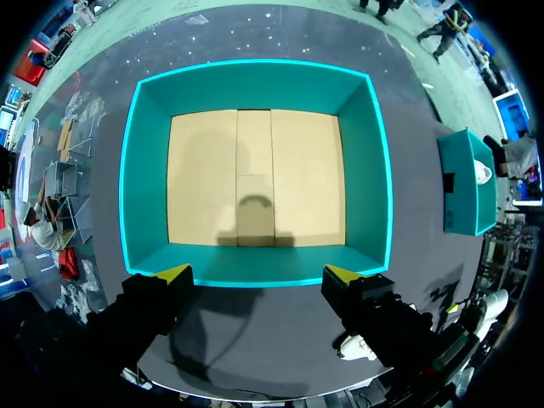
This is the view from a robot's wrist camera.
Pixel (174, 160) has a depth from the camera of 12.5 in.
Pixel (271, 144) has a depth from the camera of 12.8 in.
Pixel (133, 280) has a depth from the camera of 2.4 in.
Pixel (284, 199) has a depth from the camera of 12.9 in.
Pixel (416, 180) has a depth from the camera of 13.5 in.
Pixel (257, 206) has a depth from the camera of 12.8 in.
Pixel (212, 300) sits 13.0 in from the camera.
